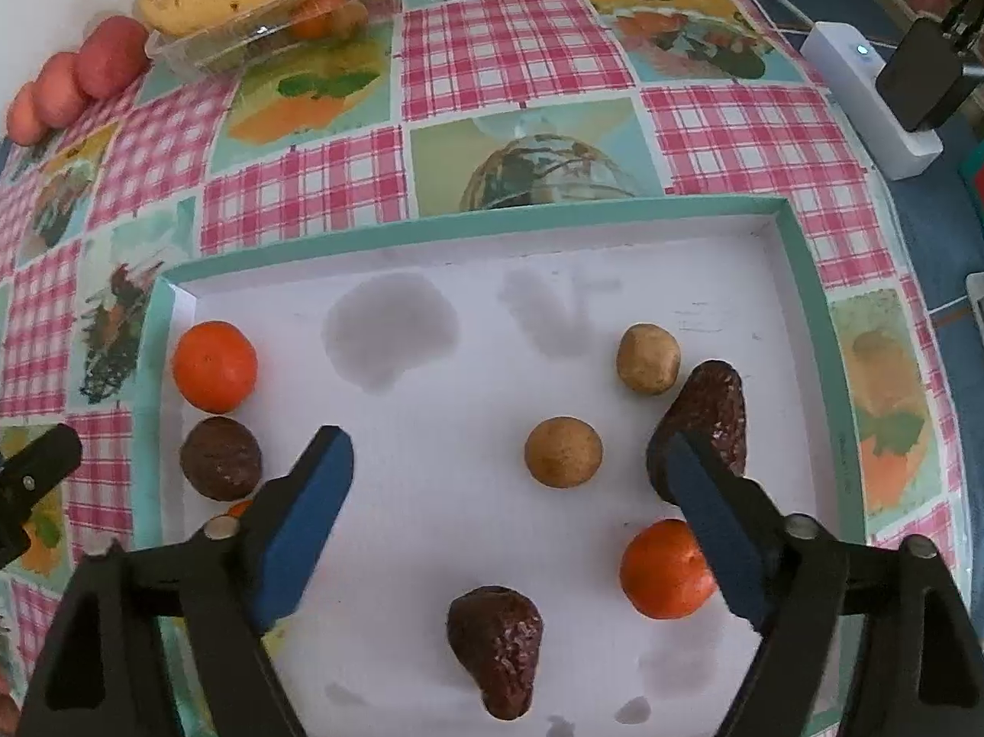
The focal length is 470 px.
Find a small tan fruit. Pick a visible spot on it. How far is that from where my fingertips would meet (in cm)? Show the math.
Where the fingertips would meet: pixel (510, 436), depth ≈ 12.9 cm
Small tan fruit: pixel (562, 452), depth ≈ 15.1 cm
Forward = object depth - fingertip depth = 15.1 - 12.9 = 2.2 cm
Right of the fingertips ≈ 1.7 cm
Down from the fingertips ≈ 1.2 cm
Straight-line distance = √(forward² + right² + down²) = √(2.2² + 1.7² + 1.2²) = 3.0 cm
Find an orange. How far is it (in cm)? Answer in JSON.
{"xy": [661, 570], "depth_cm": 12.8}
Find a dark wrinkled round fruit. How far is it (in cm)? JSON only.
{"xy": [220, 457], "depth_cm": 14.9}
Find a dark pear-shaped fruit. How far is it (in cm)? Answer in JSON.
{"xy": [498, 650], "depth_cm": 12.0}
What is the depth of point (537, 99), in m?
0.221
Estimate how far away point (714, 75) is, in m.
0.222
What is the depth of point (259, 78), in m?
0.254
